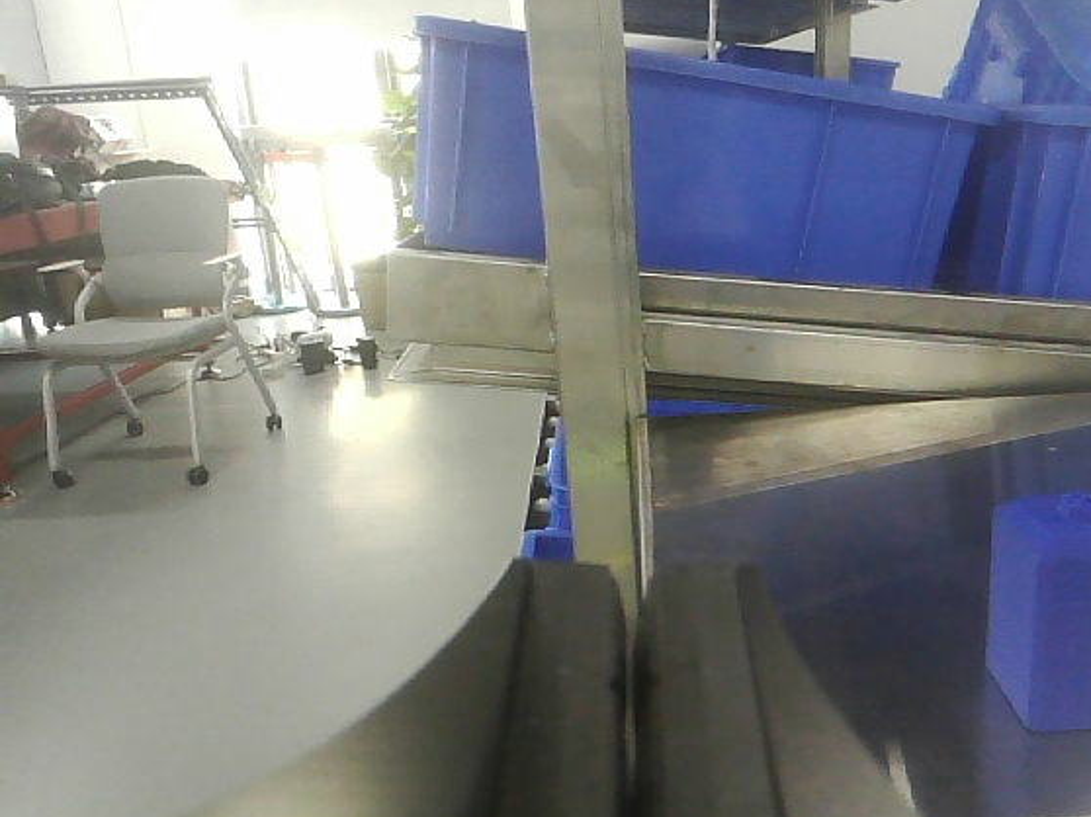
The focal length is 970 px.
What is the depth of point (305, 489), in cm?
258.5
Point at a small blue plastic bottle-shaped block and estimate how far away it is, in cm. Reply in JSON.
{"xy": [1080, 569], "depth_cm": 31.8}
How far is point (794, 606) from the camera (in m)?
0.430
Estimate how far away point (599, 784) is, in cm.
7.6
